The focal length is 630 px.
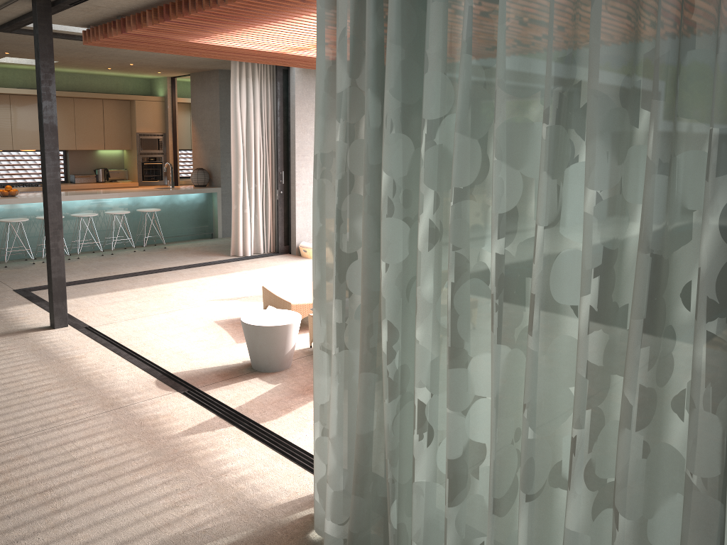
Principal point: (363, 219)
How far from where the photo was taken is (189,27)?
18.7ft

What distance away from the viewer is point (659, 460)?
5.71ft

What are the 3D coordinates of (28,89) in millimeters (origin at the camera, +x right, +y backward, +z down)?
(-5707, -10674, -2214)

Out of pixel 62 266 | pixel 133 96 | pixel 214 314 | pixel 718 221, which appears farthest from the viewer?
pixel 133 96

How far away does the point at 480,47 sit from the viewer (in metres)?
2.00

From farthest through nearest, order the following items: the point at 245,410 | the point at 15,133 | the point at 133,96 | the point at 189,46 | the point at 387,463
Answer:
the point at 133,96 > the point at 15,133 > the point at 189,46 > the point at 245,410 > the point at 387,463

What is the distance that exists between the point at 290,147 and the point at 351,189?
7.14 m

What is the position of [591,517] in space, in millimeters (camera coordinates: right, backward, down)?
(669, -1844, 876)

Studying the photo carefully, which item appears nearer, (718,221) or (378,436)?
(718,221)

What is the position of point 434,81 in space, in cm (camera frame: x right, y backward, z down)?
(24, -214, -47)

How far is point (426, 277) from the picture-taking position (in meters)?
2.20

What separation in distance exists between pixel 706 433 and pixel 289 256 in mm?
8275

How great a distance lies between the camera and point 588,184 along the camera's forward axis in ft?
5.70

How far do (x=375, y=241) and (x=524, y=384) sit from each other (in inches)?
29.0

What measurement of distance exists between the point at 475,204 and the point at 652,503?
100cm

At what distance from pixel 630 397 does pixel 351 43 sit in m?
1.58

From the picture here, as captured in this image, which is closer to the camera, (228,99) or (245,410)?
(245,410)

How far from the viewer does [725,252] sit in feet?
4.98

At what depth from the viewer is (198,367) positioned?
16.1 ft

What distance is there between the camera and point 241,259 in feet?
30.3

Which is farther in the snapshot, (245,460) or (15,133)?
(15,133)

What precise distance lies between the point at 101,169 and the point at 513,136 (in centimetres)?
1152

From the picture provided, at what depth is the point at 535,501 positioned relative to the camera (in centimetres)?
195
